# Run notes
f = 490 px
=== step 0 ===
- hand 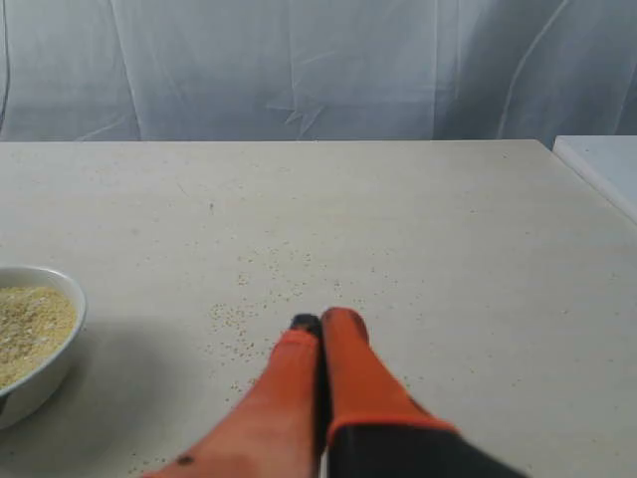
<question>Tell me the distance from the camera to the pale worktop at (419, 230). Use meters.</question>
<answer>~0.493 metres</answer>
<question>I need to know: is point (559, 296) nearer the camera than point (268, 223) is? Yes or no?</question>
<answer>Yes</answer>
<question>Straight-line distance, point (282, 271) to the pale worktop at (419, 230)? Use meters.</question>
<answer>~0.150 metres</answer>
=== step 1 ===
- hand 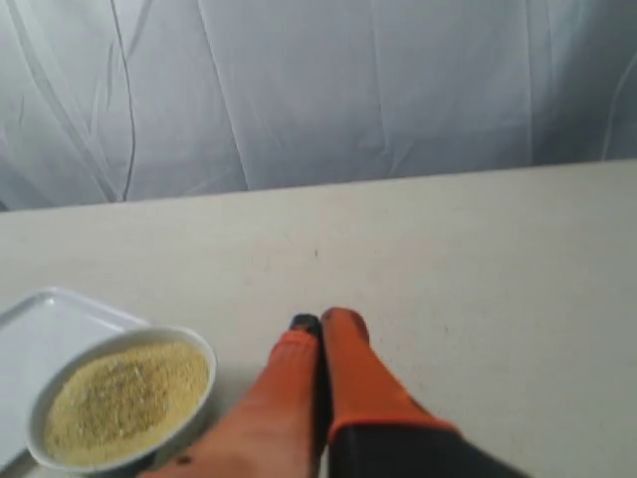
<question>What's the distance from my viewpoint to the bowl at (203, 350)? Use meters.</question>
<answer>~0.365 metres</answer>
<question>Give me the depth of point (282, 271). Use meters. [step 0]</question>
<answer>~0.431 metres</answer>
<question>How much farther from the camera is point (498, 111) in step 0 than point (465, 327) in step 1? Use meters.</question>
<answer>0.356 metres</answer>
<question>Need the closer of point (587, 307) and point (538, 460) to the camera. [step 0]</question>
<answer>Point (538, 460)</answer>
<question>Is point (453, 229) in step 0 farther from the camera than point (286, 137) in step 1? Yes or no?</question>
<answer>No</answer>
